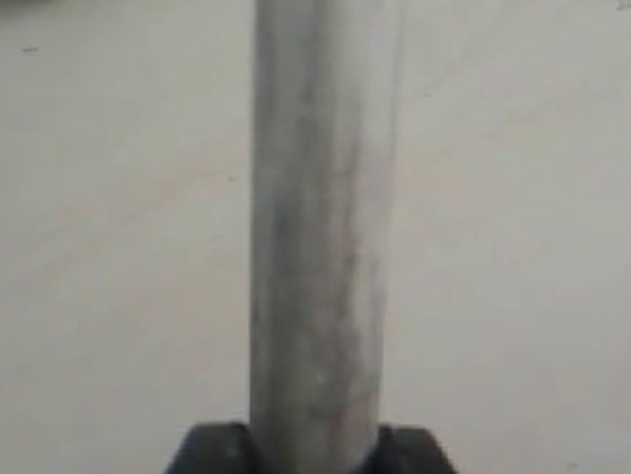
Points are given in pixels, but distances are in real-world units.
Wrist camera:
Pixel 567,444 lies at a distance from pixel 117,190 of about 153 millimetres.
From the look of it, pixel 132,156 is 305 millimetres from the camera.
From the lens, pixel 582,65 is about 307 millimetres away.
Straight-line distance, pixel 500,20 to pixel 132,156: 113 millimetres.
